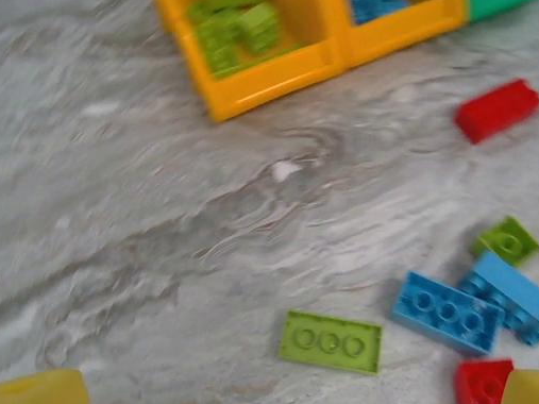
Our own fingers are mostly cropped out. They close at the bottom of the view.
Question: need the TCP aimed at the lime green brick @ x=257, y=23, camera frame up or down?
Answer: It's up.

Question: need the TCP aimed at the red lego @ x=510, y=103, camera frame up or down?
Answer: It's up.

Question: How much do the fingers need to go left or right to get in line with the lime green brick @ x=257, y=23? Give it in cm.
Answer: Maybe 3.2 centimetres to the left.

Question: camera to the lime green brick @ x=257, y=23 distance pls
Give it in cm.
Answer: Looks like 36.3 centimetres.

